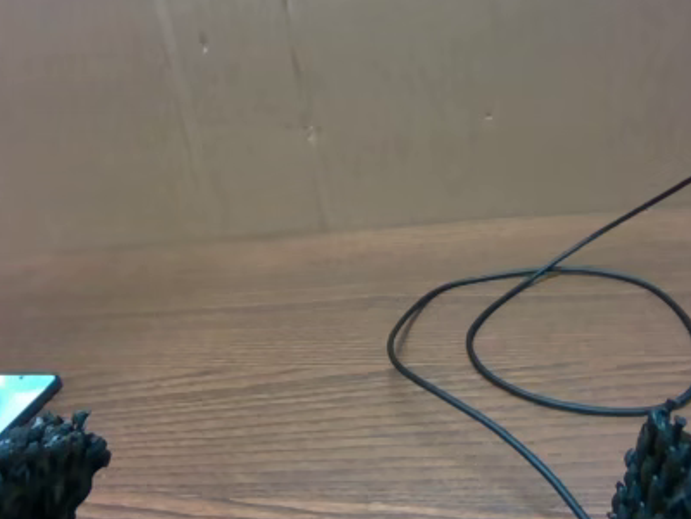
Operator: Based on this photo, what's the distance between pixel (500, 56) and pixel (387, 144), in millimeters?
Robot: 144 millimeters
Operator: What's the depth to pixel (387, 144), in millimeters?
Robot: 601 millimeters
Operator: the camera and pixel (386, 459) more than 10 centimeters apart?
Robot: Yes
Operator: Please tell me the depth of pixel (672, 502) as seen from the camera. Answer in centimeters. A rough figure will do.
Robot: 8 centimeters
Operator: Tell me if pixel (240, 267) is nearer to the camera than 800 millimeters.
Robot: Yes
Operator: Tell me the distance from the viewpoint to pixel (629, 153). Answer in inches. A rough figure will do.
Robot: 22 inches
